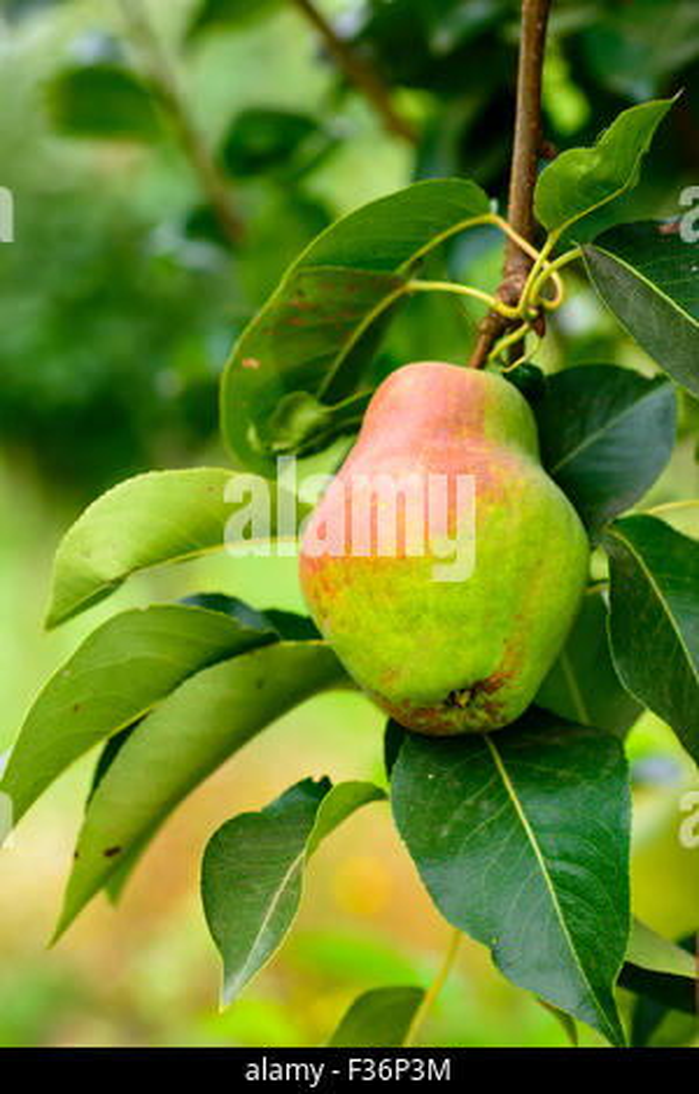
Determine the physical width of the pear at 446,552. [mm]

Approx. 69mm.

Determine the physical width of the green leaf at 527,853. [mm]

Approx. 52mm.

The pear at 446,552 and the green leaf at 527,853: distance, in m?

Approx. 0.075m.

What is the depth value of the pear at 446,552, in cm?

Approx. 44.5cm.

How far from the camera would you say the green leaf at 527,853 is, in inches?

Approx. 17.9in.

